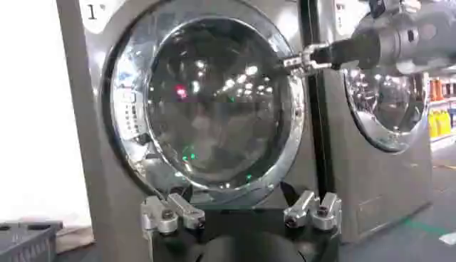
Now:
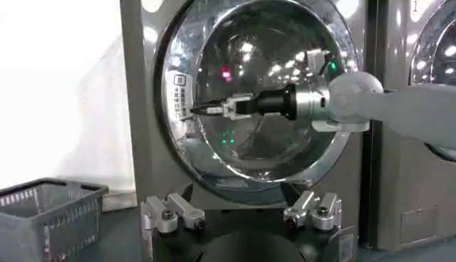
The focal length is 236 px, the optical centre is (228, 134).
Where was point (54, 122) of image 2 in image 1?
out of view
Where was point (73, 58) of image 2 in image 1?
[12, 87]
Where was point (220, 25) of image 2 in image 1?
[168, 42]
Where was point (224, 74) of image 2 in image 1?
[178, 91]
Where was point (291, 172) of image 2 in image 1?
[253, 179]
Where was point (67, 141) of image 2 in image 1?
[8, 178]
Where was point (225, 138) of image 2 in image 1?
[185, 154]
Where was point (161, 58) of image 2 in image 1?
[108, 77]
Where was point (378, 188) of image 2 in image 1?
[333, 185]
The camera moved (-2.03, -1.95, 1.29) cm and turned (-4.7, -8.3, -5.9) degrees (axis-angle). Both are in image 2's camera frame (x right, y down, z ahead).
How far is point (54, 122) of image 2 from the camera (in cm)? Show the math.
Same point in image 1: out of view, so can't triangulate
Estimated depth ≈ 101.5 cm
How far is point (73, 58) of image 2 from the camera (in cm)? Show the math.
Same point in image 1: (12, 87)
Lens distortion: small
Without the rotation = (12, 87) rotated by (4.7, 8.3, 5.9) degrees = (70, 54)
Shift in y = 54 - 58 = -4 px, too small to triangulate
Estimated depth ≈ 100.4 cm
